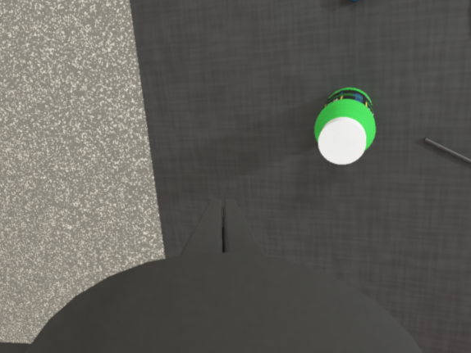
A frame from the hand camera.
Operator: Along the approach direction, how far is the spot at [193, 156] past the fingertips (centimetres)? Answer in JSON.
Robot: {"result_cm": 28.9}
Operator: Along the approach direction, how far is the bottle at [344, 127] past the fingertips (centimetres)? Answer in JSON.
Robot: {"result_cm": 10.9}
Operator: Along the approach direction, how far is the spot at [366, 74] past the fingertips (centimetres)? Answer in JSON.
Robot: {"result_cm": 22.7}
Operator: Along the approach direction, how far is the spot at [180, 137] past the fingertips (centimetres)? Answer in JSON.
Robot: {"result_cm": 29.3}
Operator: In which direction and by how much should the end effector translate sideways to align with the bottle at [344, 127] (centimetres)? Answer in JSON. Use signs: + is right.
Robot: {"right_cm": 8.0}
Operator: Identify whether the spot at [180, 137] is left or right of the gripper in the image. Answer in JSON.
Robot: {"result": "left"}
